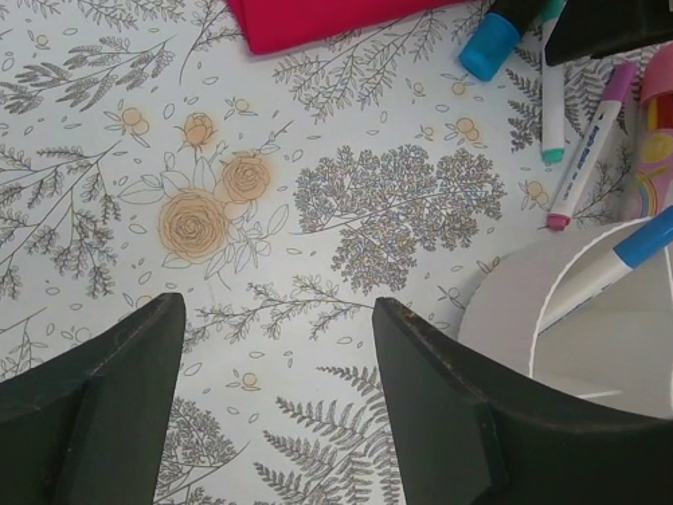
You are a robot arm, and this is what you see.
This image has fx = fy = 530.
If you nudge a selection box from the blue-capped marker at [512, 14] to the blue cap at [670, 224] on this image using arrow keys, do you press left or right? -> Right
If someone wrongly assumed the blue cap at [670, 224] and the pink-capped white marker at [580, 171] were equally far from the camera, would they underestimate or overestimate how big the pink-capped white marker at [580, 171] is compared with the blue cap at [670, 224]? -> Underestimate
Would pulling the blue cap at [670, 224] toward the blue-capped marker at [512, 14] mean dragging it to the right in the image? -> No
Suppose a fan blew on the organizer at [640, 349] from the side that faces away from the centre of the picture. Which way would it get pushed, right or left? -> Left
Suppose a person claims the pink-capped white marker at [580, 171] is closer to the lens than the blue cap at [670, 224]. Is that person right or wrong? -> Wrong
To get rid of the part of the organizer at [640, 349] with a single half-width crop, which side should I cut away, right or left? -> Right
